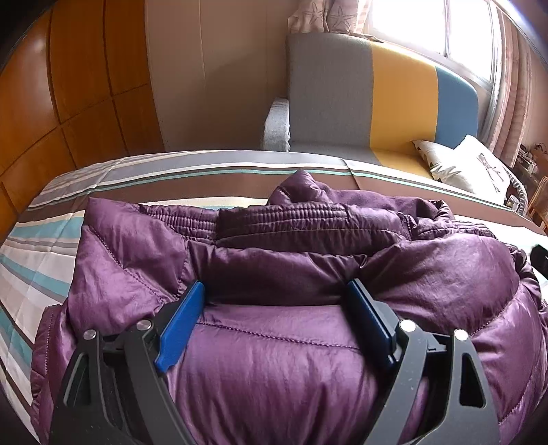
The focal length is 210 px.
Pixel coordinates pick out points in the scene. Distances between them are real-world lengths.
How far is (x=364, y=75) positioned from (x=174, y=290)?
3.305ft

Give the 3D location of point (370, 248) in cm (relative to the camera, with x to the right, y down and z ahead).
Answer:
(6.1, 1.3, 12.0)

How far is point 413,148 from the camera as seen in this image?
80.5 cm

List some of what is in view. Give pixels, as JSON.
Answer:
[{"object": "striped bed", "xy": [51, 219]}]

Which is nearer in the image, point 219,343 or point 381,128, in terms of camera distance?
point 219,343

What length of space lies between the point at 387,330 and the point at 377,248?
63 millimetres

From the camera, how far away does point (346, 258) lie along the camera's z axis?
0.12 metres

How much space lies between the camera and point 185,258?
0.12 meters

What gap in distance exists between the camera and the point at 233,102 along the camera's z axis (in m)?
1.12

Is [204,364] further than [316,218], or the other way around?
[316,218]

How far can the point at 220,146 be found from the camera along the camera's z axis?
1.34 meters

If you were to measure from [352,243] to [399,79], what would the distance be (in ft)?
3.31

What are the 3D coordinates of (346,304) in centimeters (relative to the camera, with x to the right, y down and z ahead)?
(4.0, 4.2, 10.6)

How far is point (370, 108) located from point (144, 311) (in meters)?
1.01

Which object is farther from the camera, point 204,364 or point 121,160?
point 121,160

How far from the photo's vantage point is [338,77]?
27.79 inches

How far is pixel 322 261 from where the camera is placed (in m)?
0.11

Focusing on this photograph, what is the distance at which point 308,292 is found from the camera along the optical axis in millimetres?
110
